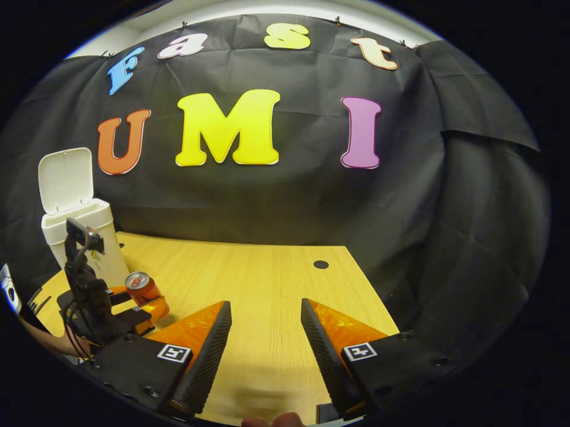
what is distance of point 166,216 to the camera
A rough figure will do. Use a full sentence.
Along the camera's viewing axis, point 166,216 is 64cm out.

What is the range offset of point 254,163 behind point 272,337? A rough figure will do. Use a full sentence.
The range offset of point 254,163 beyond point 272,337 is 26cm.

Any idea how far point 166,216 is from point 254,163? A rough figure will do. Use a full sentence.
A string stretched from point 166,216 to point 254,163 would measure 42cm.

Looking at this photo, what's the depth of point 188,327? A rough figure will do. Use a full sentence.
The camera is separated from point 188,327 by 9cm.

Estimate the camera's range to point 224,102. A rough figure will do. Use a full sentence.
Point 224,102 sits 52cm from the camera.

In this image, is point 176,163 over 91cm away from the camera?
No.

